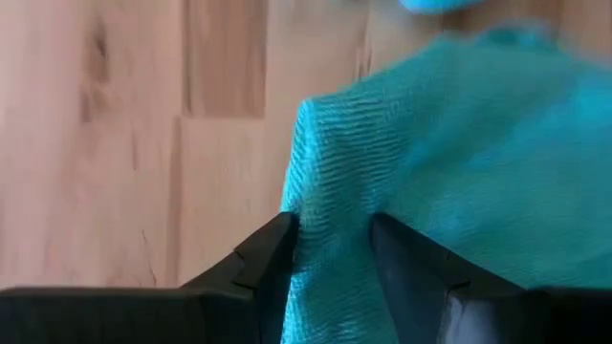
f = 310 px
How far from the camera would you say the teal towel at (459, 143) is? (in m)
About 0.125 m from the camera.

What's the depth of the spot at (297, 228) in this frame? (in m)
It's roughly 0.101 m from the lens.

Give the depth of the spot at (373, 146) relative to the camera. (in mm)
Roughly 109 mm.

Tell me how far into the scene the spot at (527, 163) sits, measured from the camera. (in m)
I'd estimate 0.133 m.

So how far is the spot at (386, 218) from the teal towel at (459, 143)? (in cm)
5.2 cm or so.

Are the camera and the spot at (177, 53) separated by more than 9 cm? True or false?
True.

